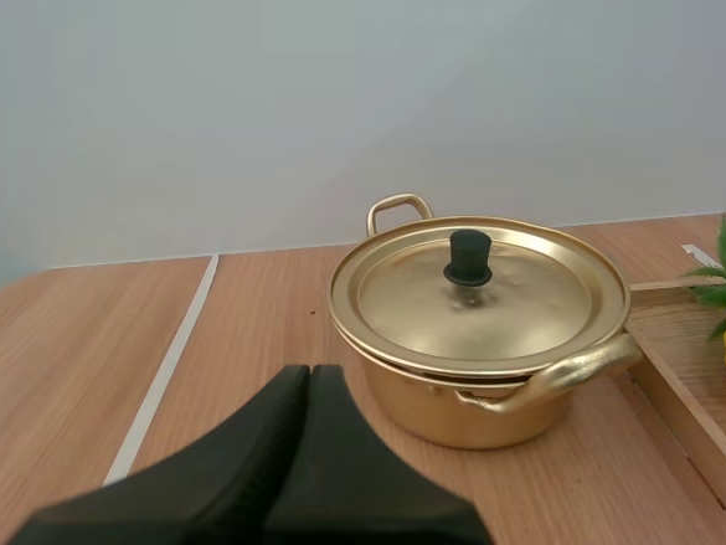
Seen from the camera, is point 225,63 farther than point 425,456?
Yes

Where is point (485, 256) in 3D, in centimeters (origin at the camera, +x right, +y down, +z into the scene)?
(6.9, -0.9, 27.2)

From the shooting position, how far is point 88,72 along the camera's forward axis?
0.404m

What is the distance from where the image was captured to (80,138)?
1.427 ft

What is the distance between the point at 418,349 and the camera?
244mm

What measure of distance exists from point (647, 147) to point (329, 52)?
31.1cm

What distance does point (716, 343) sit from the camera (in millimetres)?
315

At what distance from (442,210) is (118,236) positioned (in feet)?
1.082

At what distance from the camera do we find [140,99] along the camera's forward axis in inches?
16.46

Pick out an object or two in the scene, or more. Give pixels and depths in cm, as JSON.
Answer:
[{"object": "pot", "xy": [479, 392], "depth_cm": 22.3}, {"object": "black knob", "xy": [467, 258], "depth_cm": 27.0}]

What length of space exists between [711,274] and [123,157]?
48.8cm

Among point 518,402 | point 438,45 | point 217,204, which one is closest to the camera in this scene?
point 518,402

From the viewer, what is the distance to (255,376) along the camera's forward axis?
339 mm

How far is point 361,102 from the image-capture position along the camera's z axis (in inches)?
16.78

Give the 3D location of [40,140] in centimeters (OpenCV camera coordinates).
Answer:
(-29.4, -12.0, 43.4)

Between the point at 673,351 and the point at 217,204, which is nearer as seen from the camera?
the point at 673,351

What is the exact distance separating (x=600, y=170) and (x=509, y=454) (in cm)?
32.0

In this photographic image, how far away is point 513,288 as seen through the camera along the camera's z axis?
27.3 centimetres
